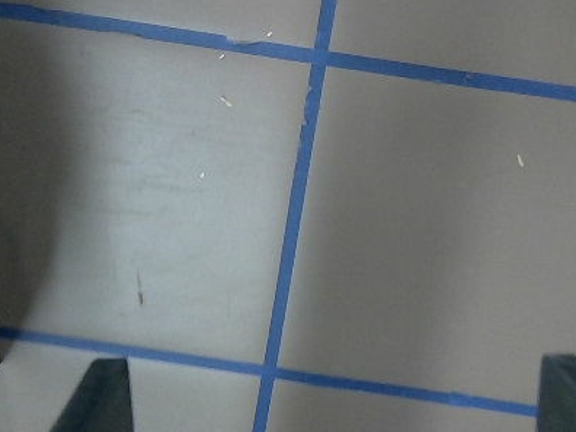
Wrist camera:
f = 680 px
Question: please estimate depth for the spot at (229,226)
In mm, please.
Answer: about 482 millimetres

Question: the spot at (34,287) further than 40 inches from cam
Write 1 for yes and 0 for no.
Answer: 0

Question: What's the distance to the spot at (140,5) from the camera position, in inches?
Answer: about 18 inches

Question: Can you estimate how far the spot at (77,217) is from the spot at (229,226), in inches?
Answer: about 4 inches

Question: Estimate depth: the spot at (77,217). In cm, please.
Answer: about 48 centimetres

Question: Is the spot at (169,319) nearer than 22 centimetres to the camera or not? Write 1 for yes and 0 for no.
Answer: 0

